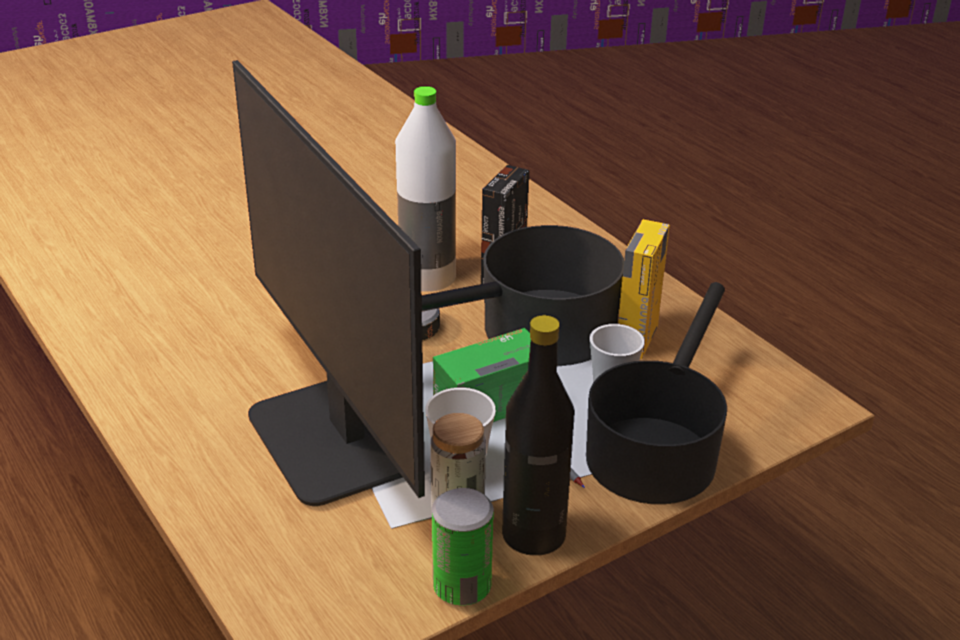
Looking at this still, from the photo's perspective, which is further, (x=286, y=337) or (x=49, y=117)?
(x=49, y=117)

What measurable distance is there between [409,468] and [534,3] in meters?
3.130

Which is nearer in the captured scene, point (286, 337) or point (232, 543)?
point (232, 543)

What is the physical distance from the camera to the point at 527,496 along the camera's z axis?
54.19 inches

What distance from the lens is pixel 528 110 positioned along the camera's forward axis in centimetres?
390.5

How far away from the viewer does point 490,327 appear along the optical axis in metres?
1.757

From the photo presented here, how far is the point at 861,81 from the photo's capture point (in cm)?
412.7

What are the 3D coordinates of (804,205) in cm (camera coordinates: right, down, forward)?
(90.2, -31.8, 341.7)

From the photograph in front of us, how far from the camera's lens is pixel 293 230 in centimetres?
149.1

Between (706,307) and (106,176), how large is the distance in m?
1.127

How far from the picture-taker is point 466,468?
4.580 ft

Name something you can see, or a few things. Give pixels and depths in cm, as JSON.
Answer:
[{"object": "pot", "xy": [658, 418], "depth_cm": 162.5}]

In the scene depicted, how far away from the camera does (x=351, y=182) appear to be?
1.274m

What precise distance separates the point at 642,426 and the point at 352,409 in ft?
1.250

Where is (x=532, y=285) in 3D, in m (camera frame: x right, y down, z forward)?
(0.080, -0.053, 1.873)

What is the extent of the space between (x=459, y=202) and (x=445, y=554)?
918mm

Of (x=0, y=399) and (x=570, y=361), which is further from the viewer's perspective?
(x=0, y=399)

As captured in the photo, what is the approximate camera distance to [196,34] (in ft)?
8.960
